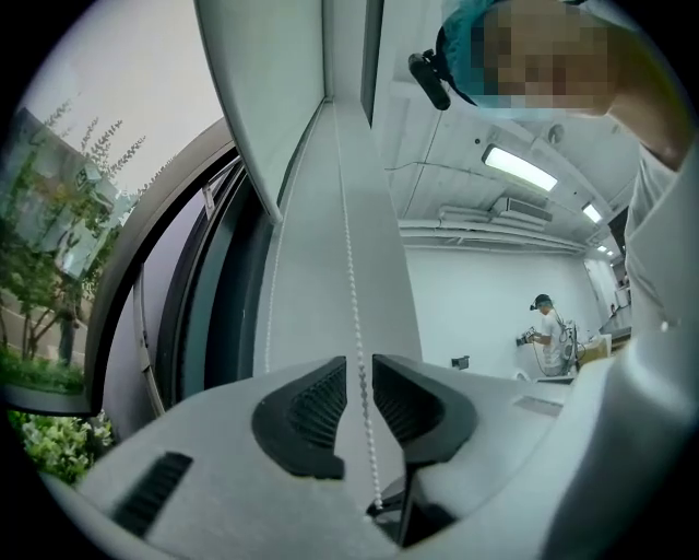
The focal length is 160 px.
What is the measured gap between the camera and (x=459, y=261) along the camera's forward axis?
1.95 metres

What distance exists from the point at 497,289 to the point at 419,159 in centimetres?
189.8

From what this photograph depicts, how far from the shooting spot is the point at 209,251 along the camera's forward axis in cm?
16.3

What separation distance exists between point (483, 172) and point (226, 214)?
218.5cm

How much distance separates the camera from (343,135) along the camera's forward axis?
440 millimetres

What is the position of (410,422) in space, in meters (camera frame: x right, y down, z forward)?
(0.029, 0.073, 0.066)

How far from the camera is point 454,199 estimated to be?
65.19 inches

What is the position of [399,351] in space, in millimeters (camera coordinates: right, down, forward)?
(61, 94, 200)

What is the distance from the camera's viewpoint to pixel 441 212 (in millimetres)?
1606

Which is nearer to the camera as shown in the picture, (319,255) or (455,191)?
(319,255)

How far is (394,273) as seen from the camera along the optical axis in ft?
0.80

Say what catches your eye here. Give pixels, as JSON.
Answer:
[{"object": "bead chain", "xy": [351, 273]}]

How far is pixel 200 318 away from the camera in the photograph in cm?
14.5

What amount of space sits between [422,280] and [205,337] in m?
1.96

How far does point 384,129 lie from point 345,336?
1556 millimetres

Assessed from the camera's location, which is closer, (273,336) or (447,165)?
(273,336)

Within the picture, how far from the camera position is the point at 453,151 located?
1158mm

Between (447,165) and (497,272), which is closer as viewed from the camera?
(447,165)
